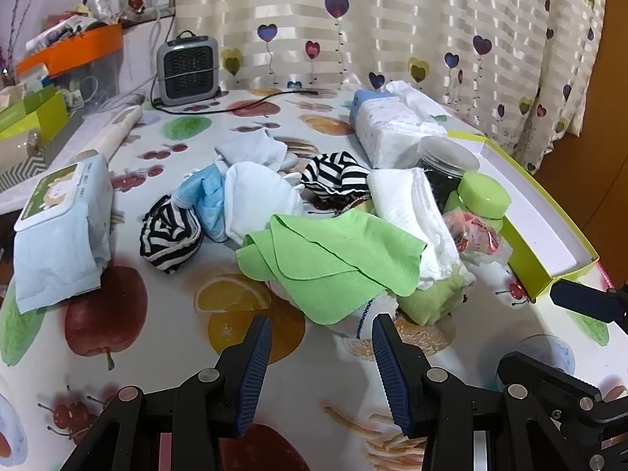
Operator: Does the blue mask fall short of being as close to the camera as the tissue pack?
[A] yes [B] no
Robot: B
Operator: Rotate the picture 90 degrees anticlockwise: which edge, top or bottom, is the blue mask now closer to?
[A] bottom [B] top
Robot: A
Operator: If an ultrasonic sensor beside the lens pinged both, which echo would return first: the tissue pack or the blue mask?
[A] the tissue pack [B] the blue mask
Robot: B
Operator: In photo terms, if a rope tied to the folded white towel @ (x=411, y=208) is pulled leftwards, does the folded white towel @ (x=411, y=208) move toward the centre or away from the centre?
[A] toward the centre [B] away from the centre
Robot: A
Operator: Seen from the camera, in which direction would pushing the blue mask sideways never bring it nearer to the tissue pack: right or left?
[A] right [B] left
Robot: B
